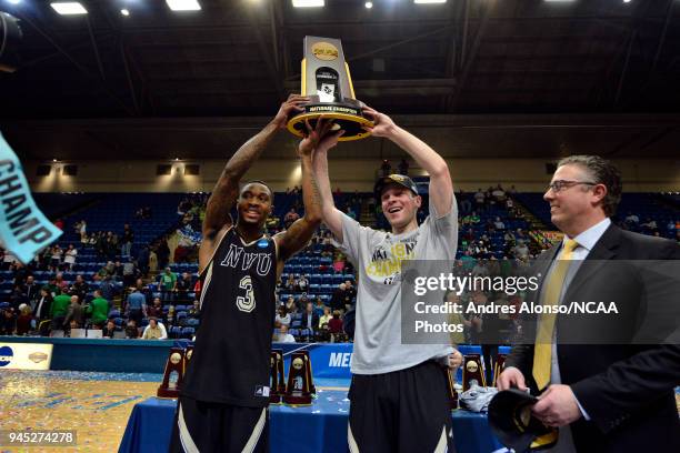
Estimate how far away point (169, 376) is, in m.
3.000
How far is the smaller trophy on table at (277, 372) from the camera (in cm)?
295.7
